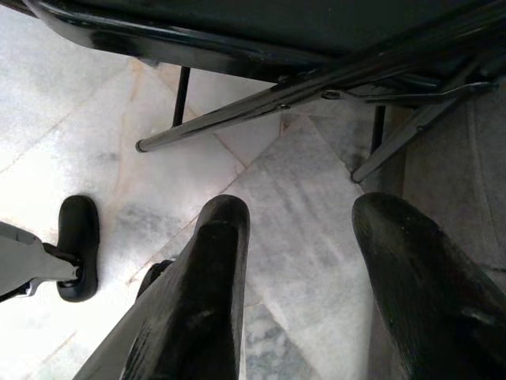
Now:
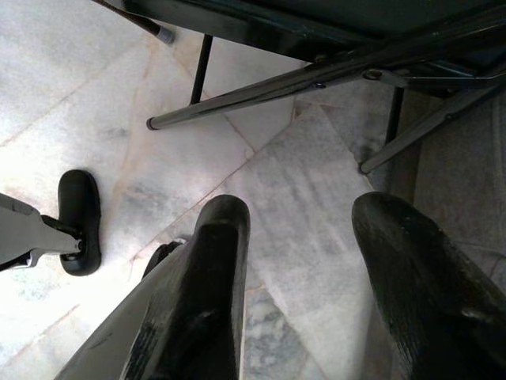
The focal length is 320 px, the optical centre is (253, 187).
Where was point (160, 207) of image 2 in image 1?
[154, 229]
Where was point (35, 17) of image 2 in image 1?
[22, 50]
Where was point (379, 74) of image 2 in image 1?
[338, 94]
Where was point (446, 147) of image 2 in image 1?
[428, 155]
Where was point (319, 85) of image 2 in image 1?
[283, 106]
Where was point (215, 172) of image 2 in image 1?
[206, 190]
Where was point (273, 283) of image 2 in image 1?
[271, 298]
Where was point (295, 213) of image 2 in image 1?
[289, 226]
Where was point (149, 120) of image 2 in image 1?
[137, 143]
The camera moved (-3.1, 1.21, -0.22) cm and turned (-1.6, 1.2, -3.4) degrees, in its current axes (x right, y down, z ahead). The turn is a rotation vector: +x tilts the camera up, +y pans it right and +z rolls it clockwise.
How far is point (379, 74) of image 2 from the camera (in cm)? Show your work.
Match in image 1: (338, 94)
Lens distortion: small
Without the rotation = (338, 94) rotated by (1.6, -1.2, 3.4) degrees = (337, 90)
Shift in x = 337 - 379 = -42 px
Pixels from centre = 337 - 253 = 84 px
Depth = (focal length * move right - pixels from centre * move ahead) / shift = (320 * (-3.1) - 84 * (-0.22)) / (-42) = (-992 - (-18.48)) / (-42) = -973.52 / (-42) = 23.2 cm
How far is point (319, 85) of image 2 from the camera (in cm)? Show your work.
Match in image 1: (283, 106)
Lens distortion: small
Without the rotation = (283, 106) rotated by (1.6, -1.2, 3.4) degrees = (281, 98)
Shift in x = 281 - 319 = -38 px
Pixels from centre = 281 - 253 = 28 px
Depth = (focal length * move right - pixels from centre * move ahead) / shift = (320 * (-3.1) - 28 * (-0.22)) / (-38) = (-992 - (-6.16)) / (-38) = -985.84 / (-38) = 25.9 cm
